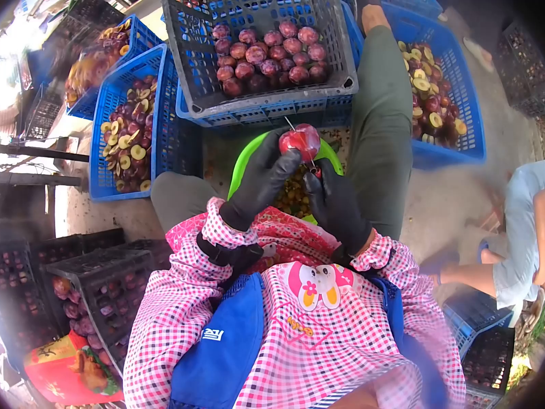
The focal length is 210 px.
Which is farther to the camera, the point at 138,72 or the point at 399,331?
the point at 138,72

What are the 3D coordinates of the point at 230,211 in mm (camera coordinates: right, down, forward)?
(-60, 10, 299)

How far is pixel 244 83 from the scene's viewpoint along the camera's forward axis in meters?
0.500

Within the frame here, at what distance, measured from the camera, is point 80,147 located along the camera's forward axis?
929 mm

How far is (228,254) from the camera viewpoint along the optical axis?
0.329m

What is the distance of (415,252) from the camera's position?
68.8 cm

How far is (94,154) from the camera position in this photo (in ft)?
1.872

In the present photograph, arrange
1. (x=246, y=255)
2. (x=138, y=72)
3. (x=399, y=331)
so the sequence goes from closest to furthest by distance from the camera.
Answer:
(x=399, y=331)
(x=246, y=255)
(x=138, y=72)

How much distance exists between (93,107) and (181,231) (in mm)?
894

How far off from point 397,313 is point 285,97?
1.325ft

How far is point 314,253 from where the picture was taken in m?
0.367

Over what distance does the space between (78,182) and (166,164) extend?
0.895m

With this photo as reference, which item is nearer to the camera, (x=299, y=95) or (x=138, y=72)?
(x=299, y=95)

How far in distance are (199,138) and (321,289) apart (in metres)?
0.718

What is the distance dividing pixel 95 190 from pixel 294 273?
0.771 meters

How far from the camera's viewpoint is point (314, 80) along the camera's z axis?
46.5 cm

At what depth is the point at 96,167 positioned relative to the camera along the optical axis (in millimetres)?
581

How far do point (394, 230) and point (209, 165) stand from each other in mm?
691

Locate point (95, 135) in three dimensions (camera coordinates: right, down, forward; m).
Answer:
(-0.687, -0.280, 0.568)

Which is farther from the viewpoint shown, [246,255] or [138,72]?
[138,72]

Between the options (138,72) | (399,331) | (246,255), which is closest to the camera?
(399,331)

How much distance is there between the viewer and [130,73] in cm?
60.2

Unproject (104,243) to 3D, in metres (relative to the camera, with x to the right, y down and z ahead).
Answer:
(-0.791, 0.180, 0.742)
